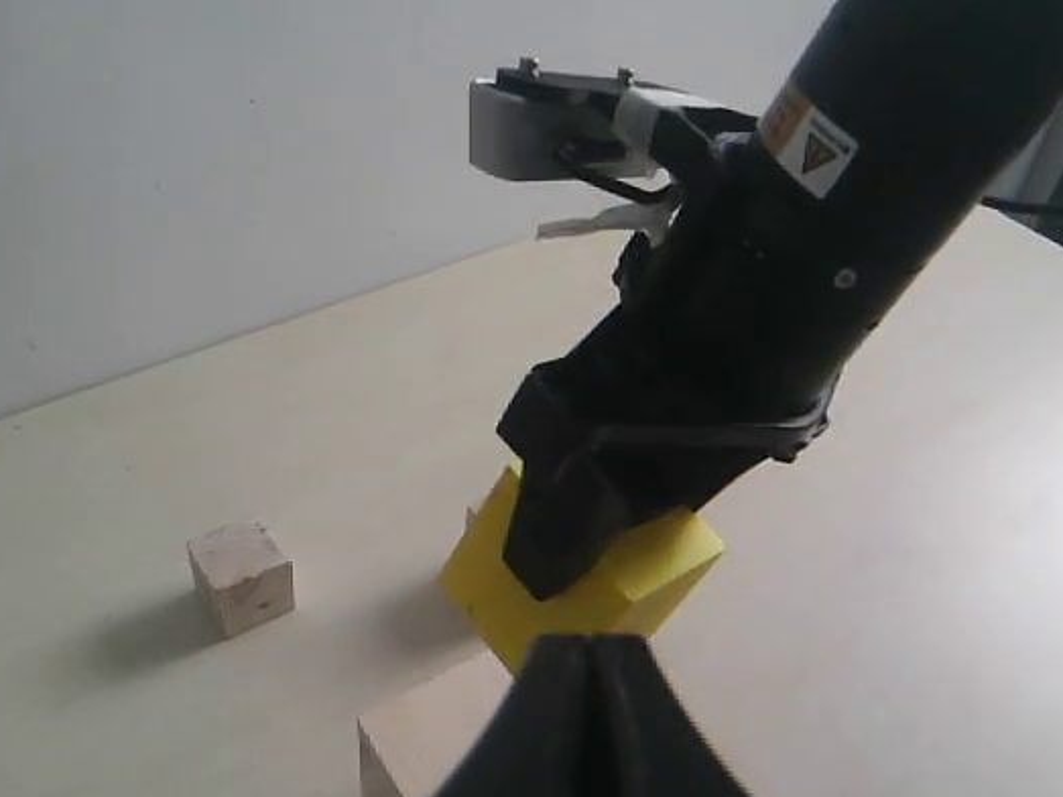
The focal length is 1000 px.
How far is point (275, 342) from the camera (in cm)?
70.4
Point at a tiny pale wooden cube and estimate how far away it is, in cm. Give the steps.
Location: (240, 568)
Opposite edges: (223, 528), (264, 621)
Size in the image = sqrt((264 - 223)^2 + (621 - 528)^2) = 102 px
True size: about 5.3 cm
Depth = focal length * true size / size in the image = 1000 * 5.3 / 102 = 52.0 cm
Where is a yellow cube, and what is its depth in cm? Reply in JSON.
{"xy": [657, 564], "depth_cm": 32.8}
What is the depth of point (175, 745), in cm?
47.9
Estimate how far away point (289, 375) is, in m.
0.681
